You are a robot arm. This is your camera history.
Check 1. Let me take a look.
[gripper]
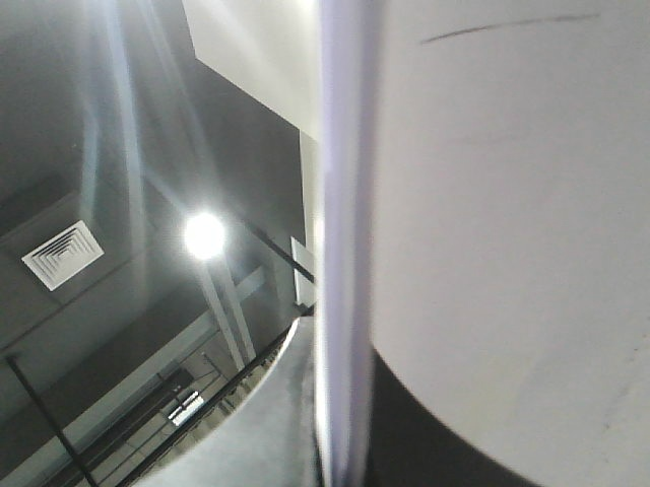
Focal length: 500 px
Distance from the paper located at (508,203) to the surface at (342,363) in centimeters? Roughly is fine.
Estimated: 28 centimetres.
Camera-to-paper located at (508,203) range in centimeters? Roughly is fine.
It's about 34 centimetres away.
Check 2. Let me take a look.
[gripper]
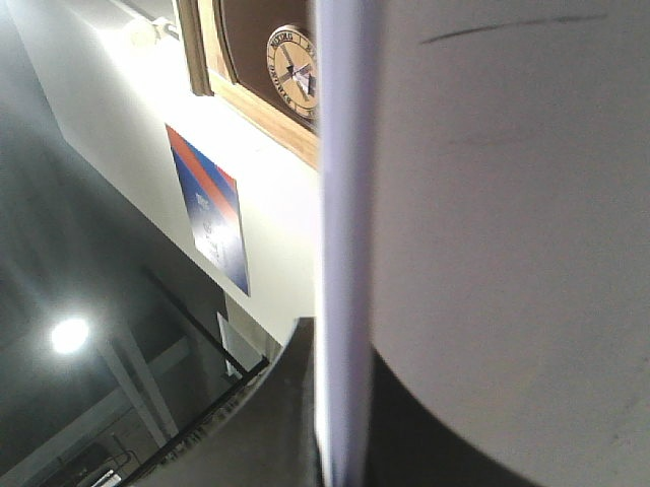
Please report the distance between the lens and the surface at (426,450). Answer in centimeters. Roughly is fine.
That's 7 centimetres.
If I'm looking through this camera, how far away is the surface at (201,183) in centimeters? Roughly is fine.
Somewhere near 144 centimetres.
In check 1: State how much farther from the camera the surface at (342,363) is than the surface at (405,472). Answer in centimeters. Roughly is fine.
Around 3 centimetres deeper.
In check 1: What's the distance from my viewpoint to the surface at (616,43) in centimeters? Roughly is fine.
Roughly 27 centimetres.
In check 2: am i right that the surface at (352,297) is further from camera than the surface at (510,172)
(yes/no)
No
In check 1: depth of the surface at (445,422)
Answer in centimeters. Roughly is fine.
Somewhere near 23 centimetres.
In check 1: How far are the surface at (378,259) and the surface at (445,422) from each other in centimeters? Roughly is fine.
Roughly 16 centimetres.
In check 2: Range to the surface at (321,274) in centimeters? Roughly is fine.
Close to 7 centimetres.
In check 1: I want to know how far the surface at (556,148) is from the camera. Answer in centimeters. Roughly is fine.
Depth: 31 centimetres.
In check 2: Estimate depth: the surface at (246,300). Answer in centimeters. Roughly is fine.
176 centimetres, roughly.
